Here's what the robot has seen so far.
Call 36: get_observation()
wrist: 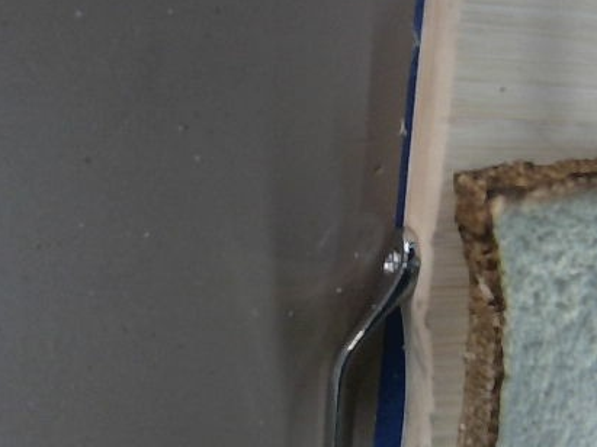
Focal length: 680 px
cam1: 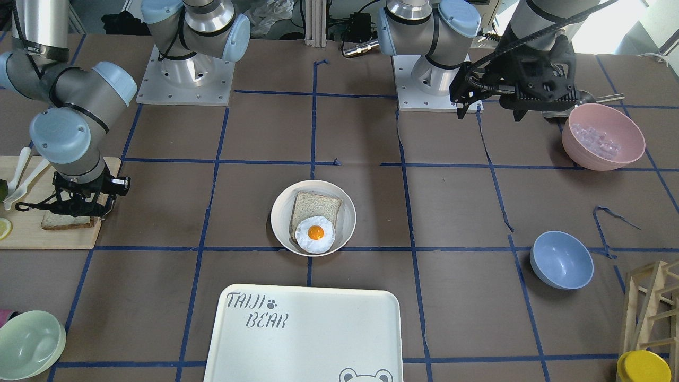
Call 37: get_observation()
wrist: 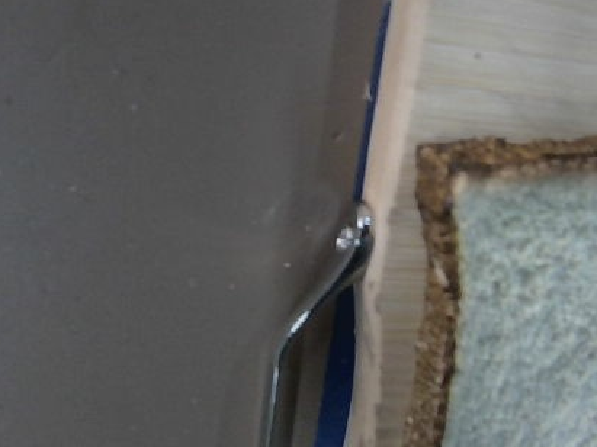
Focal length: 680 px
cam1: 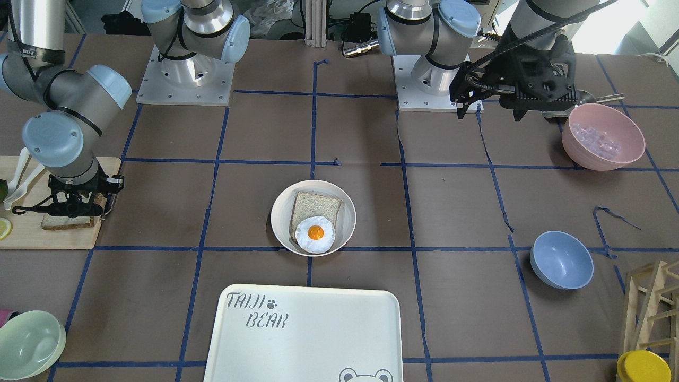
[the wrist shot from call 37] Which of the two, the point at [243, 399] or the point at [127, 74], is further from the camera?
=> the point at [243, 399]
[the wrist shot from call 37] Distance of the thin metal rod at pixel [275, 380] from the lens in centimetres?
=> 16.1 centimeters
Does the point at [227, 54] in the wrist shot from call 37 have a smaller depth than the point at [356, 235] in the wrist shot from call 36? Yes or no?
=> yes
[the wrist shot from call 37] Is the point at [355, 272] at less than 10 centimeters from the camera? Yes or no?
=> no
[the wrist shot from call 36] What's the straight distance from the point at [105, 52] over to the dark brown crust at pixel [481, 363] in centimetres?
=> 10.6 centimeters
